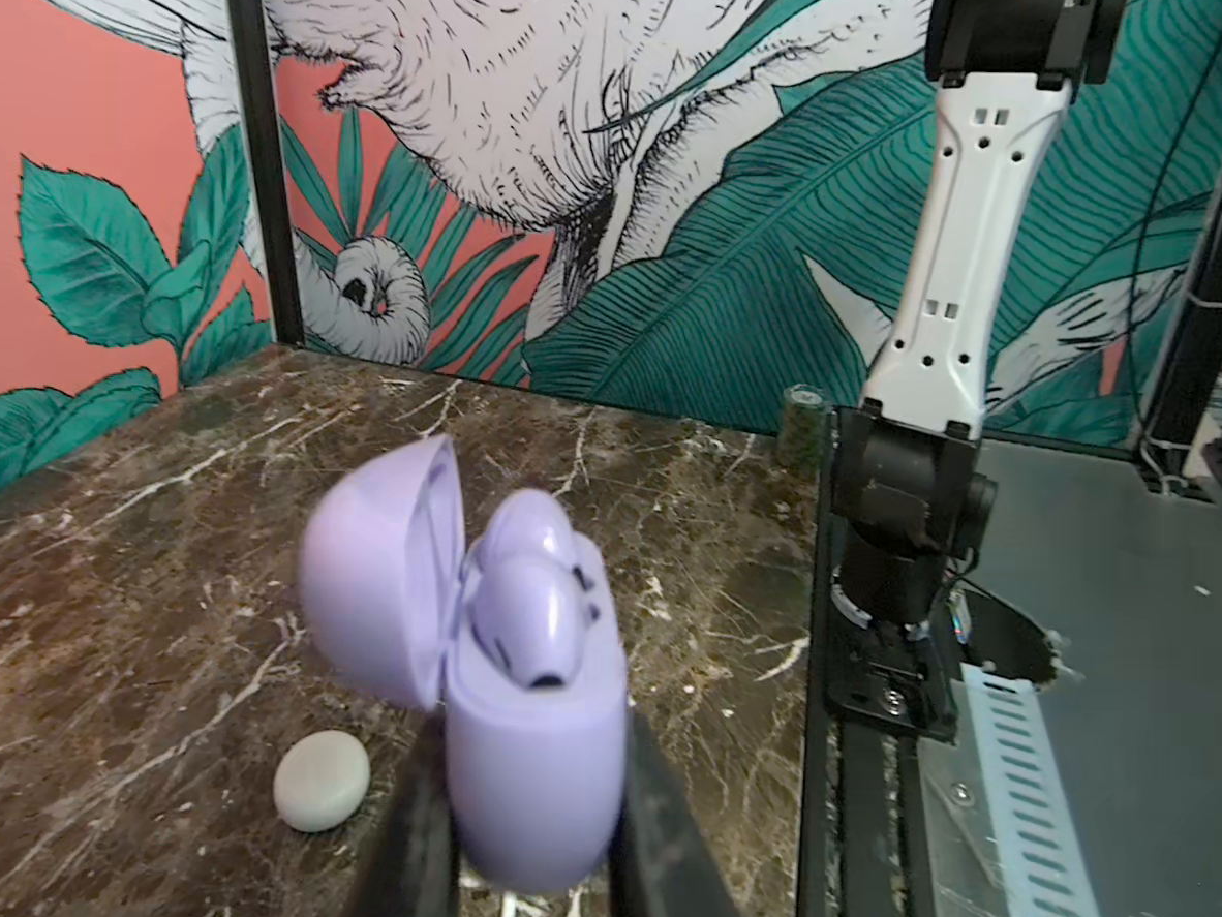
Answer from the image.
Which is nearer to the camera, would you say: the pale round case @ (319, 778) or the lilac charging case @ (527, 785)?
lilac charging case
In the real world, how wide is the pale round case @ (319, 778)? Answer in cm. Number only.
5.2
